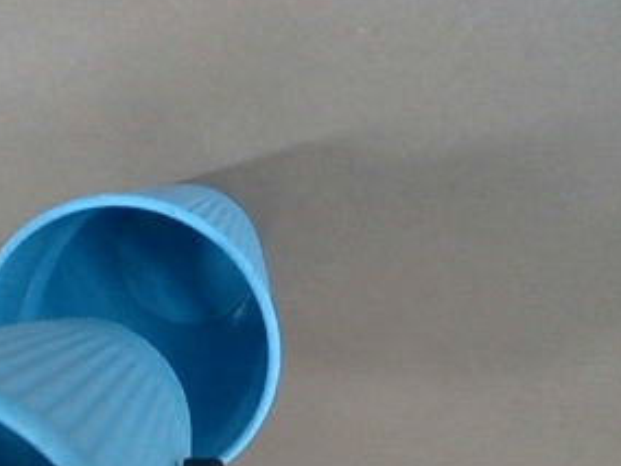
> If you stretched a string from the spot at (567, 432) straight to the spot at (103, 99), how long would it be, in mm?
Close to 215 mm.
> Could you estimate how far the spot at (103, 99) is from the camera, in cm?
Its depth is about 30.8 cm.
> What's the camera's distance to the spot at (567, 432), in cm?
About 33.2 cm from the camera.
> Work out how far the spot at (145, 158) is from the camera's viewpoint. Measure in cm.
Close to 31.3 cm.
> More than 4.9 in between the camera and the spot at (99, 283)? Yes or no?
Yes
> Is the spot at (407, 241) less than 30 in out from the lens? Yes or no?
Yes
